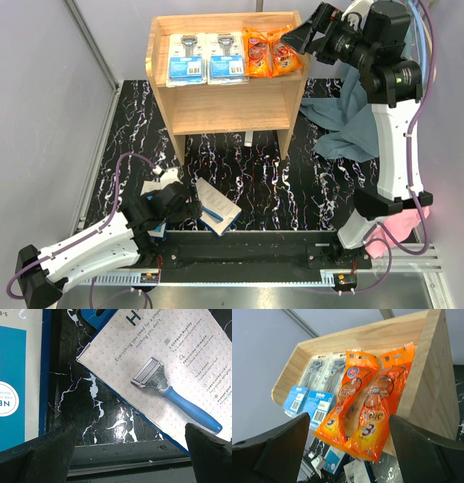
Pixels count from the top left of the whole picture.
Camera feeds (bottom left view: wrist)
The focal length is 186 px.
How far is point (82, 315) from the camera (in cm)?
16.0
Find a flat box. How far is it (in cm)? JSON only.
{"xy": [176, 382], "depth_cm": 17.4}
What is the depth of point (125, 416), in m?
0.209
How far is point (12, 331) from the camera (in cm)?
13.0
